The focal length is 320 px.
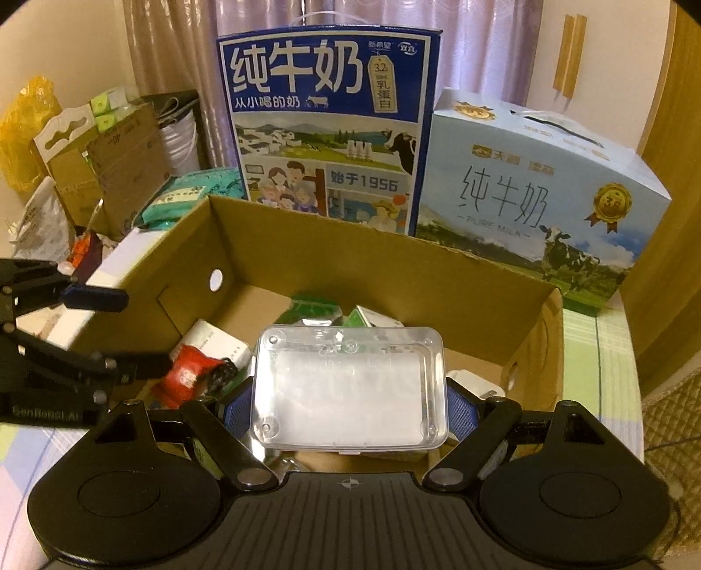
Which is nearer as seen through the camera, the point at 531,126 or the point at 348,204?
the point at 531,126

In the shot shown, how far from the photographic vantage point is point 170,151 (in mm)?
1102

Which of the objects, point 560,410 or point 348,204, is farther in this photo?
point 348,204

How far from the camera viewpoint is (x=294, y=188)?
14.60 inches

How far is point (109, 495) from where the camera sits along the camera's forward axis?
41 millimetres

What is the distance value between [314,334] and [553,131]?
310 mm

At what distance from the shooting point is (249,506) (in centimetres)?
4.8

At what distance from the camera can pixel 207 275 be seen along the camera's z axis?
327 mm

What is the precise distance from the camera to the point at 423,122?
0.266 m

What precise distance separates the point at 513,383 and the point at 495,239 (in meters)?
0.156

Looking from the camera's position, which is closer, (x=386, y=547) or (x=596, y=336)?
(x=386, y=547)

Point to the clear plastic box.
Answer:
(350, 394)

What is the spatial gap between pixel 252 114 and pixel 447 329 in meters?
0.302

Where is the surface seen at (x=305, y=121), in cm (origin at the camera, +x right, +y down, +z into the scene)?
(-4.4, -18.4, 29.8)

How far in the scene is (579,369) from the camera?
12.03 inches

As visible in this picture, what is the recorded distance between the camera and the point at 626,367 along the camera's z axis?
0.986ft

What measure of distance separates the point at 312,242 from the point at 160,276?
143 millimetres

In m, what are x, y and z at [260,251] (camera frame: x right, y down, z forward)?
(-0.090, -0.052, 0.326)
